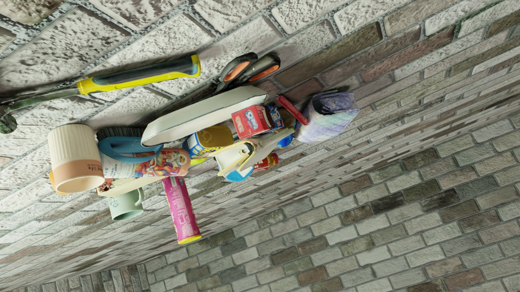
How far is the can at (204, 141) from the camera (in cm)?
91.7
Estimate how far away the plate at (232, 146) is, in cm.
108.6
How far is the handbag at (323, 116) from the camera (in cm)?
100.8
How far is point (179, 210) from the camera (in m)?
1.102
